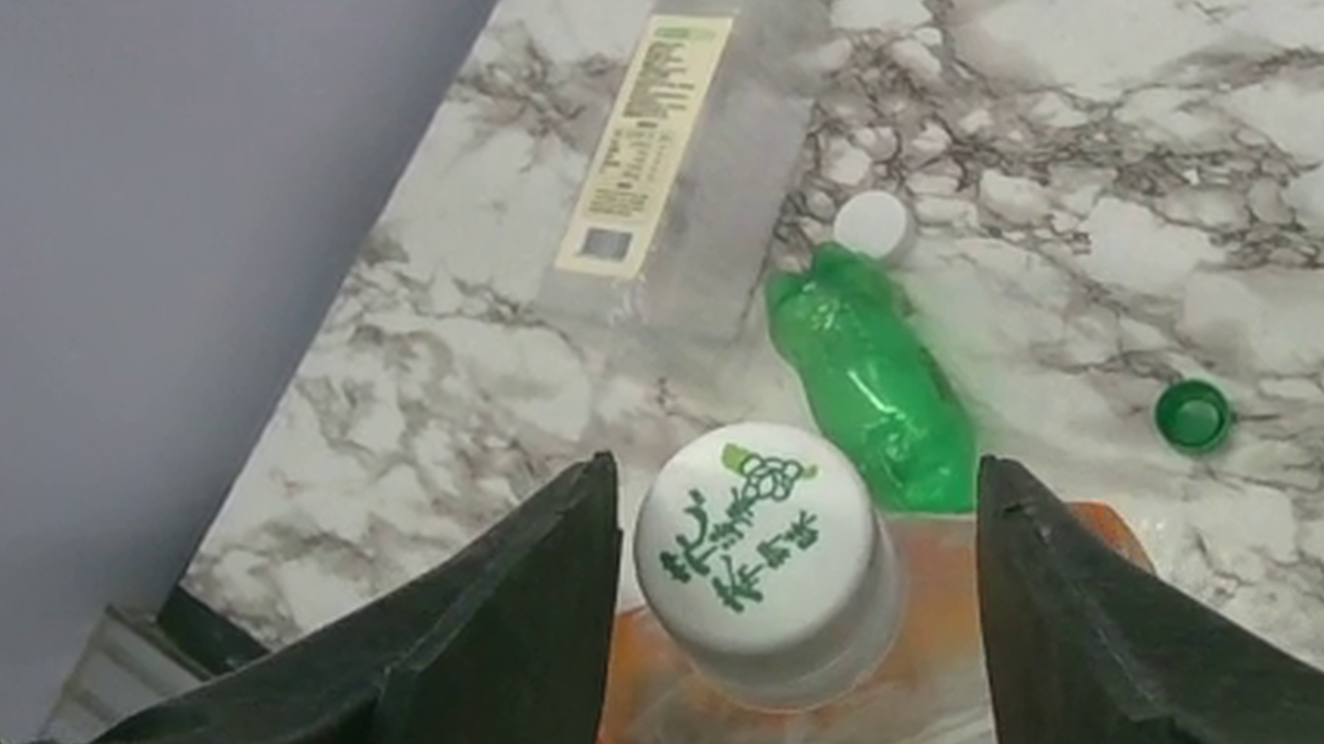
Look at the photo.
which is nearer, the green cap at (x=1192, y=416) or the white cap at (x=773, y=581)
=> The white cap is nearer the lens.
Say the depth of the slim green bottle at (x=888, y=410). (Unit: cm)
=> 51.3 centimeters from the camera.
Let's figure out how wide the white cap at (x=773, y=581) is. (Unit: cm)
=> Around 2.8 centimeters, I'd say.
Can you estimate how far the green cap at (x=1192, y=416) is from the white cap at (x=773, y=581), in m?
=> About 0.395 meters.
